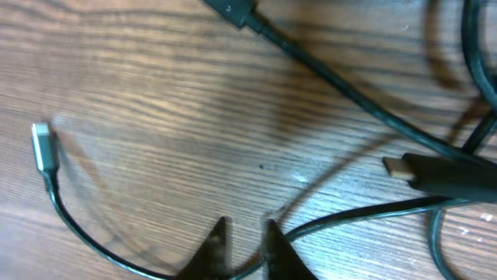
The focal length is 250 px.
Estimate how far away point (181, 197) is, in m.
0.15
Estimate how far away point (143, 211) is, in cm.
16.8
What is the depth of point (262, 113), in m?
0.12
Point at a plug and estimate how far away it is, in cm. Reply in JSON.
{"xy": [444, 177], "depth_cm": 8.0}
